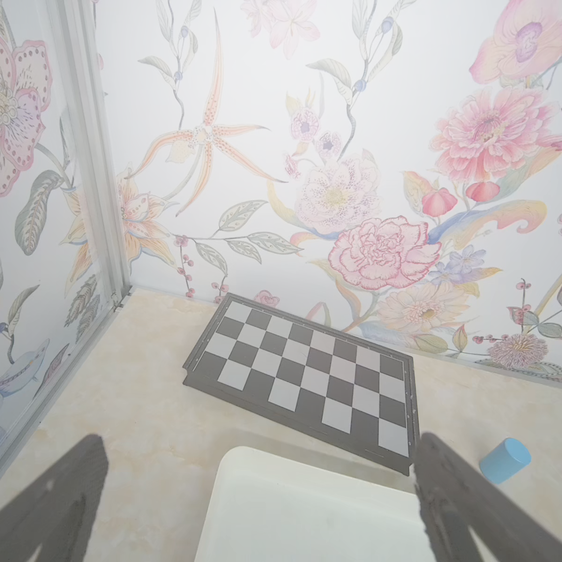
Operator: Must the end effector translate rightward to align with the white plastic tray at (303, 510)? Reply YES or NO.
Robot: YES
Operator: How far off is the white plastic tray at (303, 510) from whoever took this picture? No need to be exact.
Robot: 348 mm
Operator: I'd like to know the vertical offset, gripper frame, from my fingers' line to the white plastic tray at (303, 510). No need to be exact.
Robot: Down: 287 mm
